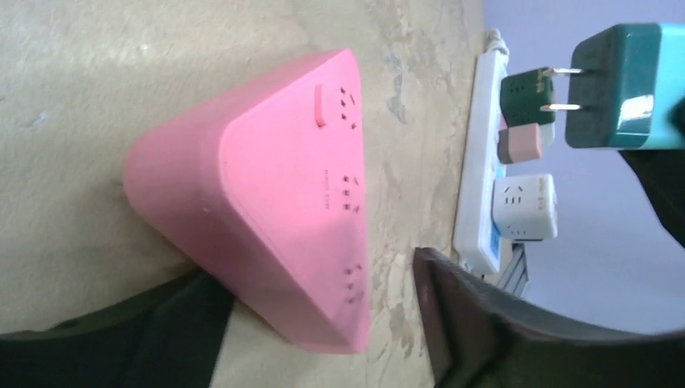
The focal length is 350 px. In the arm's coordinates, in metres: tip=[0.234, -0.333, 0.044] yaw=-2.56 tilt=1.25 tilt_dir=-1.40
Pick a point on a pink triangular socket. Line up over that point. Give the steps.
Pink triangular socket: at (266, 194)
Where the gripper would land: (329, 254)
Offset right in the picture ≈ -0.053 m
Offset up in the picture ≈ 0.013 m
Picture right, in the arm's axes = (cos(yaw), sin(yaw)) = (cos(-2.56), sin(-2.56)) = (-0.836, -0.549)
Picture up, in the arm's axes = (-sin(yaw), cos(yaw)) = (0.549, -0.836)
Move = offset right · picture right + offset up · picture up = -0.053 · (-0.836, -0.549) + 0.013 · (0.549, -0.836) = (0.051, 0.018) m
Target = tip + move = (0.234, -0.333) + (0.051, 0.018) = (0.285, -0.315) m
Length of the move = √(0.051² + 0.018²) = 0.054 m
Already lined up (within 0.02 m)? 0.054 ≥ 0.02, so no
